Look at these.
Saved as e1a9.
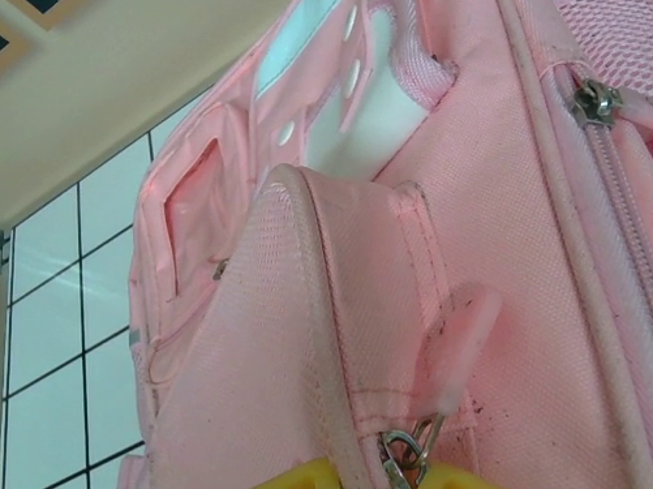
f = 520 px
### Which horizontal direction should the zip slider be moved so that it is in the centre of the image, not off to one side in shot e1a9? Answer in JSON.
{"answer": "left"}

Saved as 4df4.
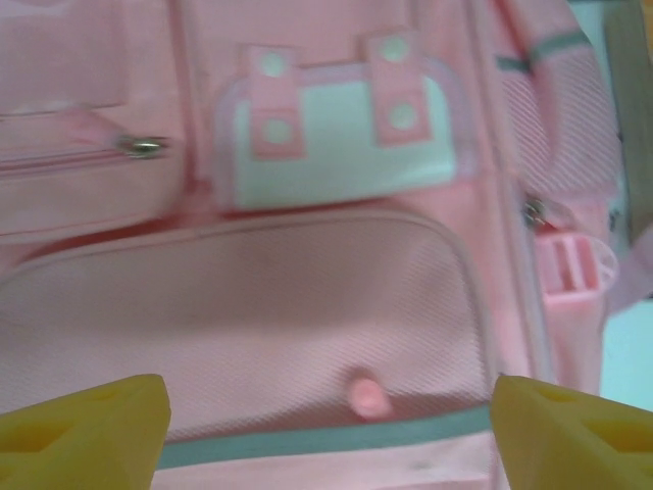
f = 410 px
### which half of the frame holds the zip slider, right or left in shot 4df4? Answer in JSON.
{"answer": "left"}

